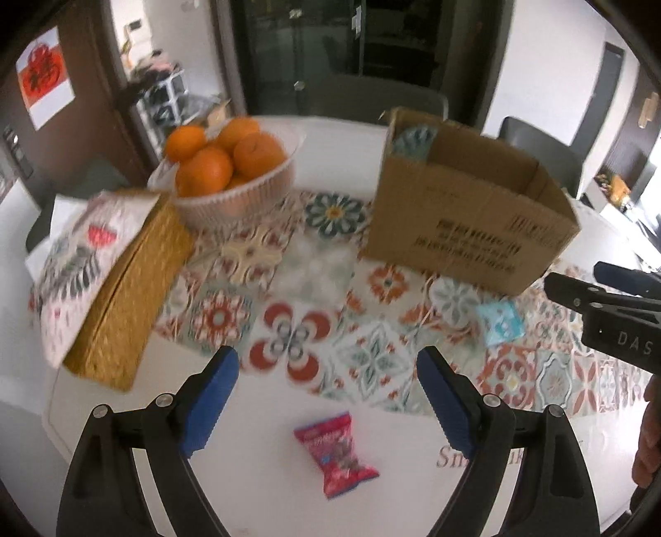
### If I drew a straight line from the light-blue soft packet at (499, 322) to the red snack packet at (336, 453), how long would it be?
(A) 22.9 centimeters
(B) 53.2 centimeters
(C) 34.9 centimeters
A

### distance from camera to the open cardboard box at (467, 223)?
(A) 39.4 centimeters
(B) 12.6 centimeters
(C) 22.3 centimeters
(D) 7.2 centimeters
C

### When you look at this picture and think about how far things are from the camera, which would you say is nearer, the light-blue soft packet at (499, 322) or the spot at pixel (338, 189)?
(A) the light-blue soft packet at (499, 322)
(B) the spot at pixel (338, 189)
A

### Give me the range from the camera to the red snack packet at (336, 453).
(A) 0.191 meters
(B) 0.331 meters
A

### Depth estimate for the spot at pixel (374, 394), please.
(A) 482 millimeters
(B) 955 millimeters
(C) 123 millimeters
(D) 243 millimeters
D

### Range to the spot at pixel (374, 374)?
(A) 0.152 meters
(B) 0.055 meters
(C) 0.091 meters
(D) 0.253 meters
D

